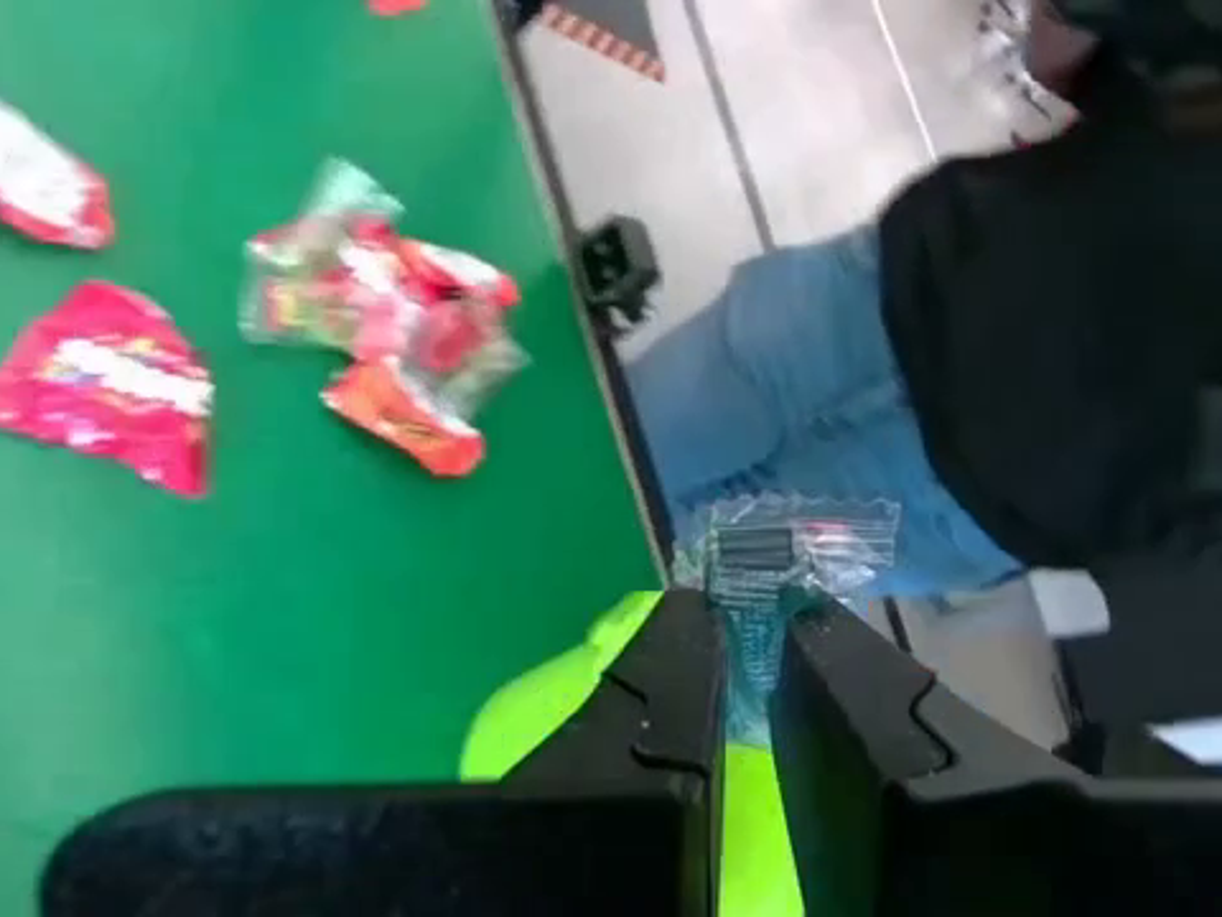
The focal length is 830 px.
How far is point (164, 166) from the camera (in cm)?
37.4
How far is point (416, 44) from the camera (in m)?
0.516
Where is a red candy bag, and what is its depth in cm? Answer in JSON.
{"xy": [95, 390], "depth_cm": 31.6}
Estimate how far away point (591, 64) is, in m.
2.160
